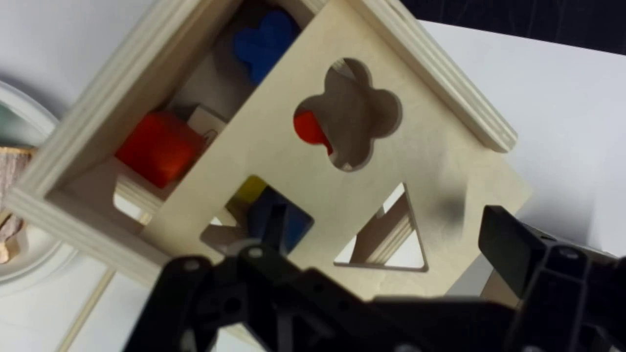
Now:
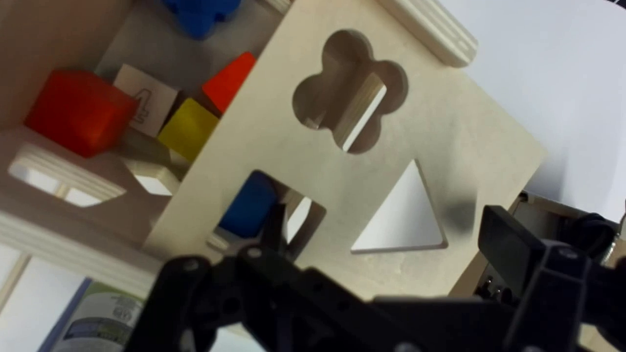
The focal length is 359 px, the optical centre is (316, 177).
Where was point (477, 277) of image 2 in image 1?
hidden
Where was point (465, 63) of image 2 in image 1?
[504, 150]
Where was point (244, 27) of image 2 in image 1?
hidden
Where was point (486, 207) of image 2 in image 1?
on the gripper
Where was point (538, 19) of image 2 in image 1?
[565, 76]
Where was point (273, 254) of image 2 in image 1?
on the gripper
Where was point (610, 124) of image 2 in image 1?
out of view
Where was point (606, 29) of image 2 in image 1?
out of view
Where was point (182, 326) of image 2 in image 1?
on the gripper
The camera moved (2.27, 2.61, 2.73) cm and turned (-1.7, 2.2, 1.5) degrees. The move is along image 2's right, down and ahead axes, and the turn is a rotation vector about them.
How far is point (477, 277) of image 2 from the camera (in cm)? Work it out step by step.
Match in image 1: hidden, so can't triangulate
Estimated depth: about 30.4 cm
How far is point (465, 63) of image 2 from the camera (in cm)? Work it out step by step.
Match in image 1: (504, 150)
Lens distortion: small
With the camera's turn undone = (504, 150) rotated by (1.7, -2.2, -1.5) degrees = (486, 135)
Parallax in y = 135 - 63 = 72 px
Pixels from centre = 135 - 177 = -42 px
Depth = (focal length * move down - pixels from centre * move ahead) / parallax = (359 * 2.61 - (-42) * 2.73) / 72 = (936.99 - (-114.66)) / 72 = 1051.65 / 72 = 14.6 cm
